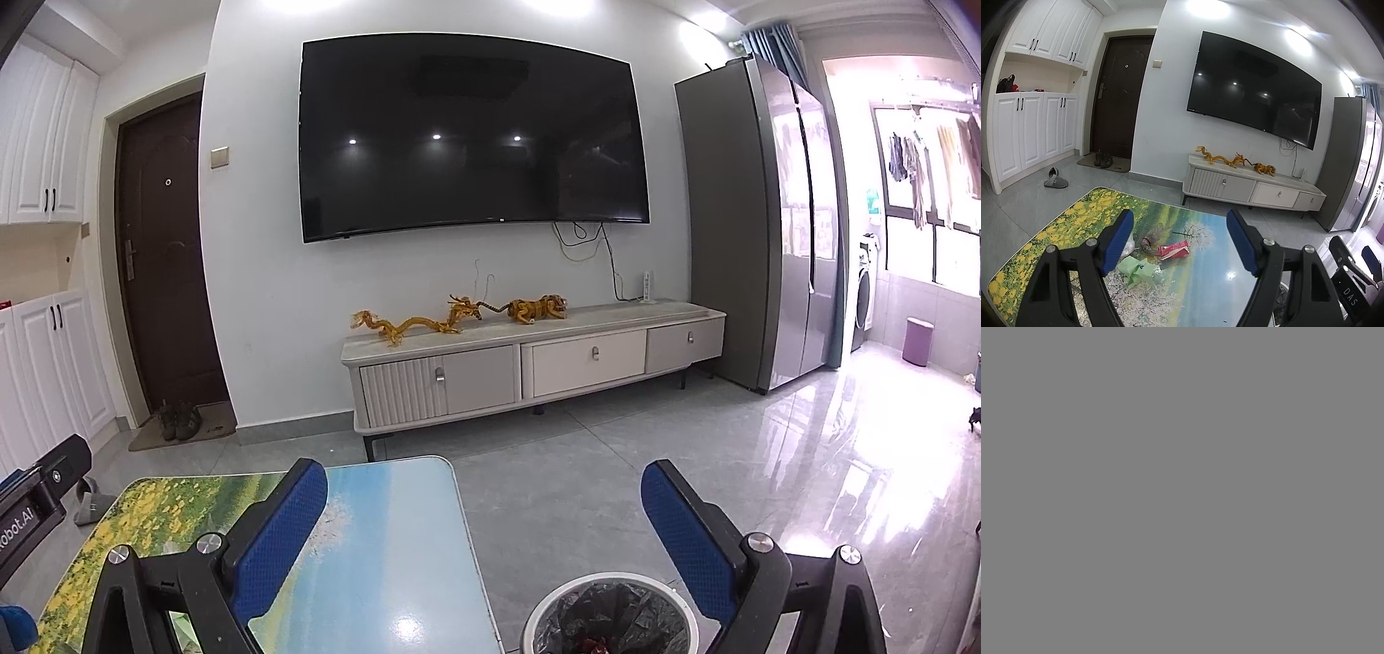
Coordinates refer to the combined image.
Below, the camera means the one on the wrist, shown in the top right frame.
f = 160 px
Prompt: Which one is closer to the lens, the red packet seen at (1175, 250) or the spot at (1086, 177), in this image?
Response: the red packet seen at (1175, 250)

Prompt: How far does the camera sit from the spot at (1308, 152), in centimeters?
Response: 142.2 cm

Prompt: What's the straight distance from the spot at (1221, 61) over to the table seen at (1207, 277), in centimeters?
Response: 154.7 cm

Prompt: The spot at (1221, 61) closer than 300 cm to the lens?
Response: yes

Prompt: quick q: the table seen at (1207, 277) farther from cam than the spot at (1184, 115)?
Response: no

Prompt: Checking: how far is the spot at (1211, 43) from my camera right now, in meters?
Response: 1.081 m

